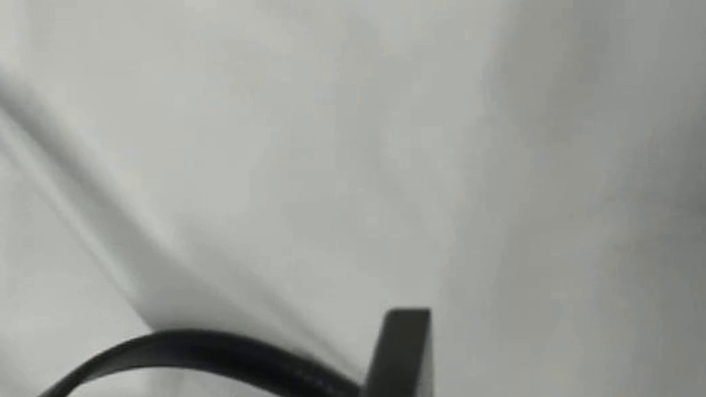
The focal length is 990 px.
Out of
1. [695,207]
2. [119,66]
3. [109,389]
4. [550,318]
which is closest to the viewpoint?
[695,207]

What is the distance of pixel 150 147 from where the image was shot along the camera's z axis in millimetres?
285

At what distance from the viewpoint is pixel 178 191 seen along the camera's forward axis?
0.286 m

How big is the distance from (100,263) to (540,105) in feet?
0.452

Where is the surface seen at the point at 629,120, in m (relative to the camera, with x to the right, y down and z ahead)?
(0.067, -0.019, 0.235)

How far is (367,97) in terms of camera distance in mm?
258

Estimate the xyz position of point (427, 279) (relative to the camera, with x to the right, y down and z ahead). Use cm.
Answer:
(2.0, 2.2, 26.6)

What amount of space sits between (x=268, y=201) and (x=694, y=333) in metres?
0.119

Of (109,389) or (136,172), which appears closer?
(136,172)

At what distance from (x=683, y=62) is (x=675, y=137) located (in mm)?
19

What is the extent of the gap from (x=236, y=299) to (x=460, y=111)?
0.087 metres

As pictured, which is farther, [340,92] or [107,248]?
[107,248]

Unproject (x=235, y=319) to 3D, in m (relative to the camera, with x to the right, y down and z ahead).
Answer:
(-0.033, 0.035, 0.290)

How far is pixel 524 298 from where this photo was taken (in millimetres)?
258

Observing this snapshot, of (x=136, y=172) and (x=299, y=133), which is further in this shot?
(x=136, y=172)

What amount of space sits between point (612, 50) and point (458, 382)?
0.331 ft

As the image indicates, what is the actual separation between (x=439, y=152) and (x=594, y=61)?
0.047 metres

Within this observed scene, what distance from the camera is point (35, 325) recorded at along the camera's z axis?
31.3cm

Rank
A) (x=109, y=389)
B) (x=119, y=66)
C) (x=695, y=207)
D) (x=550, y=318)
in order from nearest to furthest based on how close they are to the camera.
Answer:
(x=695, y=207) → (x=550, y=318) → (x=119, y=66) → (x=109, y=389)

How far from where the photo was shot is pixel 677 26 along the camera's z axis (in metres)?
0.225

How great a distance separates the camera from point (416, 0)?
0.246 m

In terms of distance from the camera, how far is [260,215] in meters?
0.279

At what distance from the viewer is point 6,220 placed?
308mm
